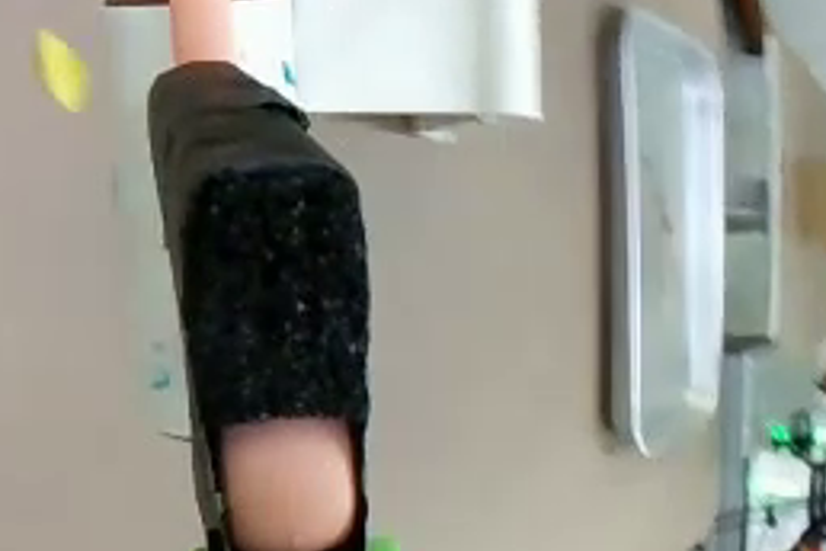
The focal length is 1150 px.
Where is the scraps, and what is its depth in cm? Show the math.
Pixel: (62, 72)
Edges: (43, 30), (81, 107)
Apparent size = sqrt((81 - 43)^2 + (107 - 30)^2) = 86 px
Actual size: about 3.0 cm
Distance from the camera = focal length * actual size / apparent size = 1150 * 3.0 / 86 = 40.1 cm
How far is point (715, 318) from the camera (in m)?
1.10
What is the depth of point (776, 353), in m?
2.25
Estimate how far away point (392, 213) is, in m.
0.58
